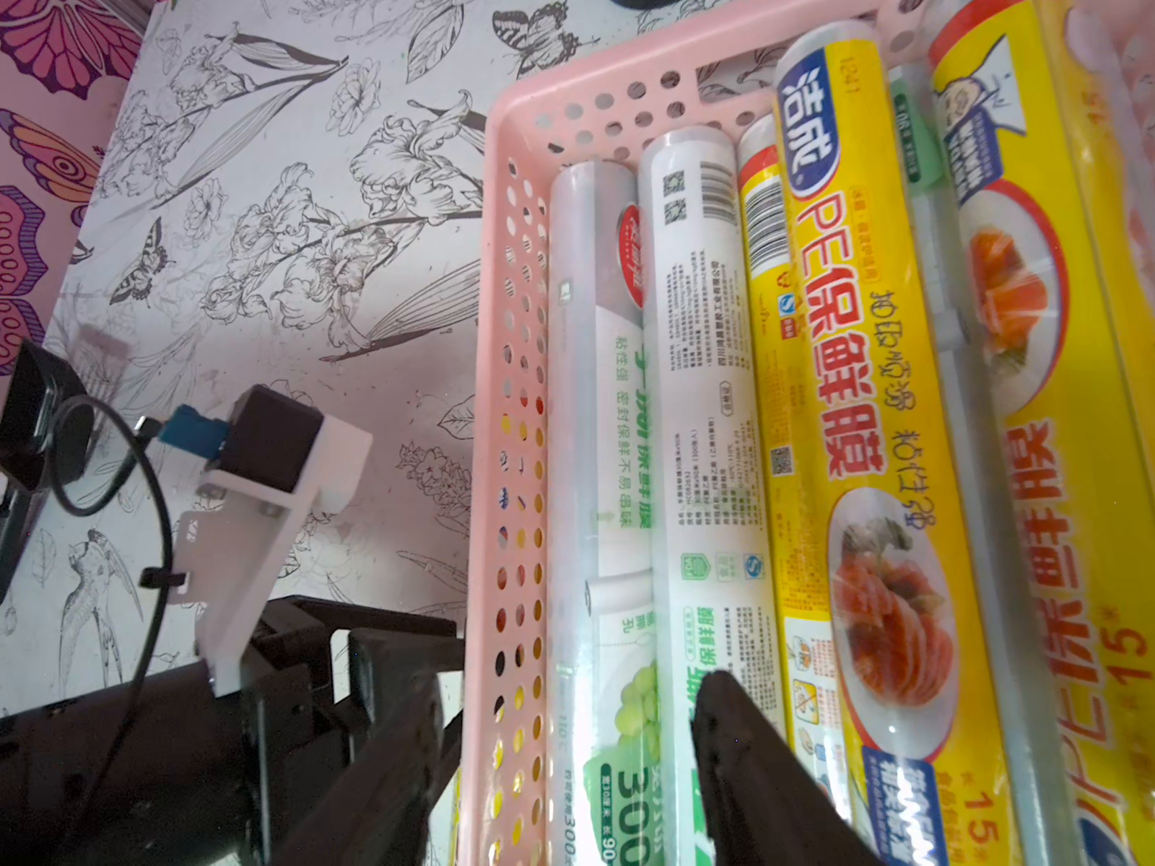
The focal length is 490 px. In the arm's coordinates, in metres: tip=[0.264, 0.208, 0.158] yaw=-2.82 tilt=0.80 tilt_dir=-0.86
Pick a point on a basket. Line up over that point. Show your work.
Basket: pixel (591, 110)
Going straight down, the gripper lands at: (670, 635)
Gap right in the image ≈ -0.022 m
Gap up in the image ≈ 0.213 m
Image right, in the arm's axes = (cos(yaw), sin(yaw)) = (cos(-2.82), sin(-2.82)) = (-0.949, -0.316)
Image up, in the arm's axes = (-sin(yaw), cos(yaw)) = (0.316, -0.949)
Move = gap right * image right + gap up * image up = -0.022 * (-0.949, -0.316) + 0.213 * (0.316, -0.949) = (0.088, -0.195) m
Target = tip + move = (0.264, 0.208) + (0.088, -0.195) = (0.352, 0.013) m
Length of the move = sqrt(0.088^2 + (-0.195)^2) = 0.214 m
Already lined up (within 0.02 m)? 0.214 >= 0.02, so no
